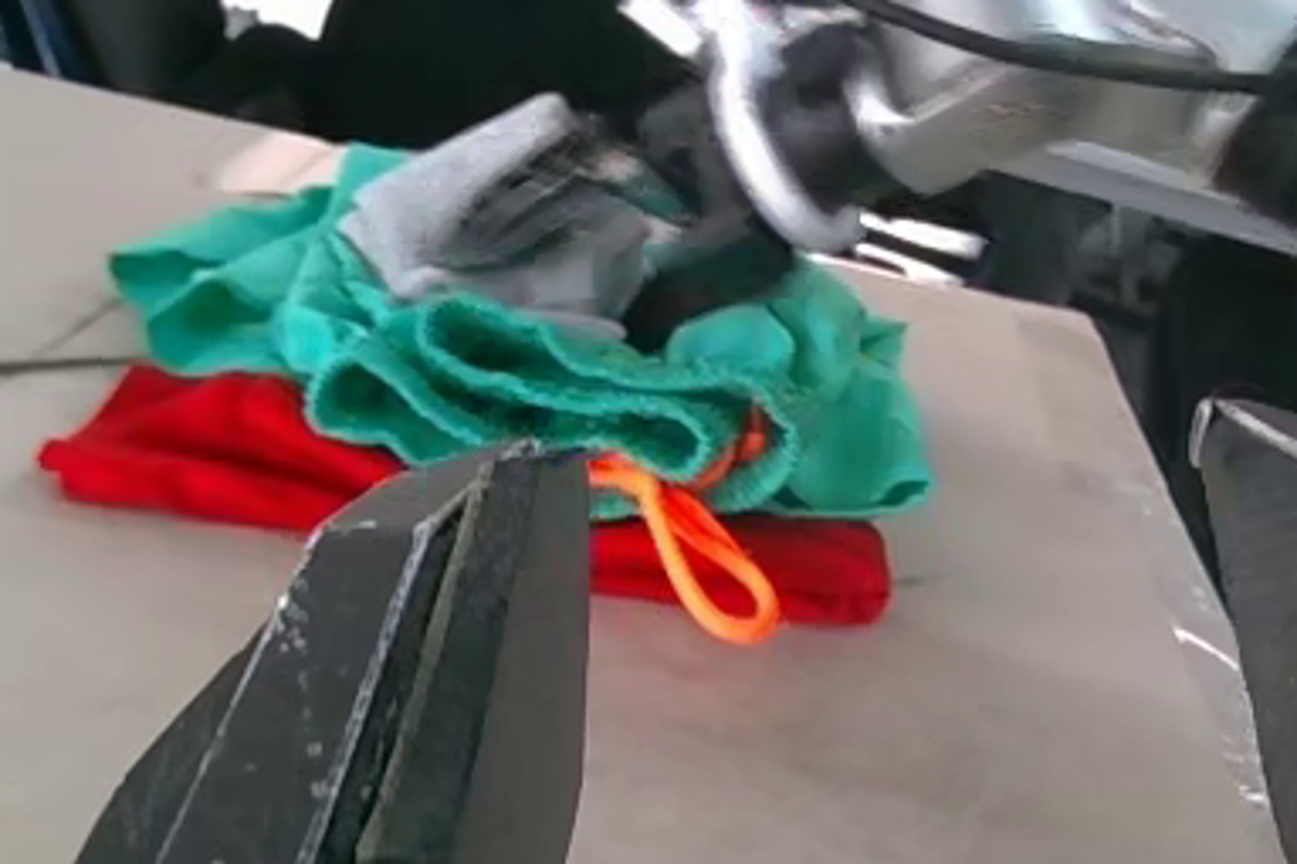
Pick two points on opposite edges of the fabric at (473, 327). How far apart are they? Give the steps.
True span ≈ 26.7 cm
Edges: (149, 240), (921, 448)
Span in the image = √((921 − 149)² + (448 − 240)²) = 800 px
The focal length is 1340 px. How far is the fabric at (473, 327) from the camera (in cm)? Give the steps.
Distance = focal length × true span ÷ span in the image = 1340 × 26.7 ÷ 800 = 44.7 cm
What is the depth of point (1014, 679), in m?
0.354
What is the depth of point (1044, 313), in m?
0.671
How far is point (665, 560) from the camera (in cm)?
33.9
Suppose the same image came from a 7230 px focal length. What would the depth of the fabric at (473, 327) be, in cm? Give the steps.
Distance = focal length × true span ÷ span in the image = 7230 × 26.7 ÷ 800 = 241.3 cm
